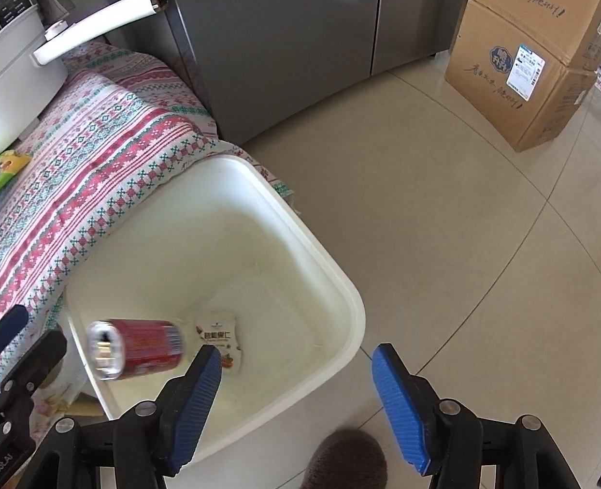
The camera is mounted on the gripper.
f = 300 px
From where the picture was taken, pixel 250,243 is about 40 cm away.
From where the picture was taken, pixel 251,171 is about 26 cm away.
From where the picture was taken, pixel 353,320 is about 21 cm away.
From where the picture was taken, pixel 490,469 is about 34 cm away.
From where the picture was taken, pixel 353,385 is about 42 cm away.
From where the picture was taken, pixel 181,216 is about 29 cm away.
